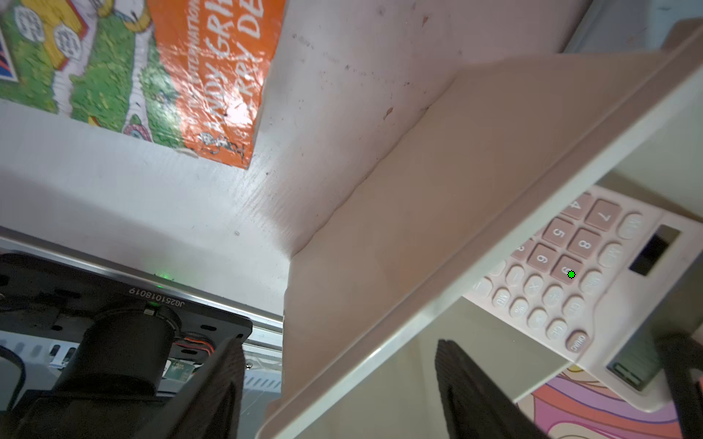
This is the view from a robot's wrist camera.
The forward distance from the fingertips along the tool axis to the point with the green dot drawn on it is 94 millimetres.
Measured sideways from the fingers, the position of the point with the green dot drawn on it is 175 millimetres right.
